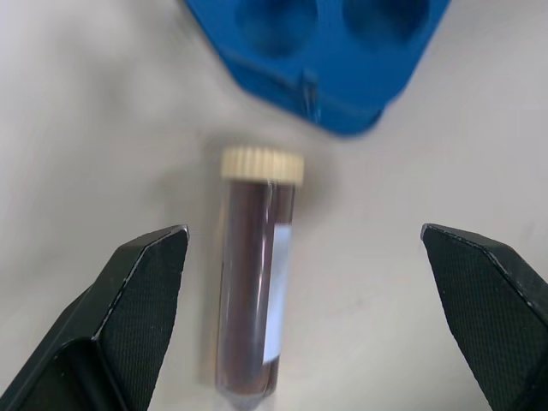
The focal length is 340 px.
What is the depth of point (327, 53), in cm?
11.9
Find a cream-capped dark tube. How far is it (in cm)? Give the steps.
Pixel: (261, 177)
Edge pixels: (221, 276), (286, 282)
Size in pixels = sqrt((286 - 221)^2 + (282 - 276)^2) = 65 px
Actual size: about 2.7 cm
Depth = focal length * actual size / size in pixels = 340 * 2.7 / 65 = 14.1 cm
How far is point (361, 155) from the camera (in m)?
0.155
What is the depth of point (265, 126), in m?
0.157
